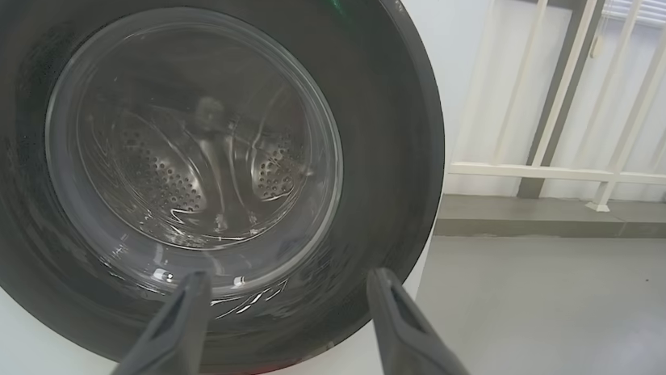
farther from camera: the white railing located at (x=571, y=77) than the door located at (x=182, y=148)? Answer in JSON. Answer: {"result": true}
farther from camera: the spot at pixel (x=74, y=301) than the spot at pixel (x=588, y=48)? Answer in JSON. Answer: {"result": false}
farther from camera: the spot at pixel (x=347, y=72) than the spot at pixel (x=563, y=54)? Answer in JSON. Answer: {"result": false}
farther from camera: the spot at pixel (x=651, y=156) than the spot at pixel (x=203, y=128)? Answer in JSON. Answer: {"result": true}
